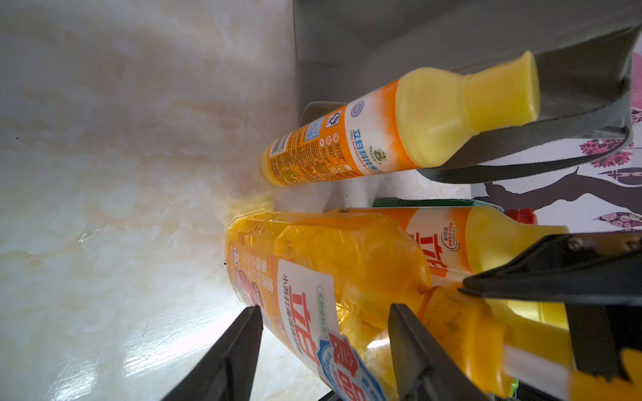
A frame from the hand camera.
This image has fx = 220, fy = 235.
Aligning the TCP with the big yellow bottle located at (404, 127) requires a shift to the right.
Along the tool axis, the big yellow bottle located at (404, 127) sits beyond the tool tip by 60 mm.
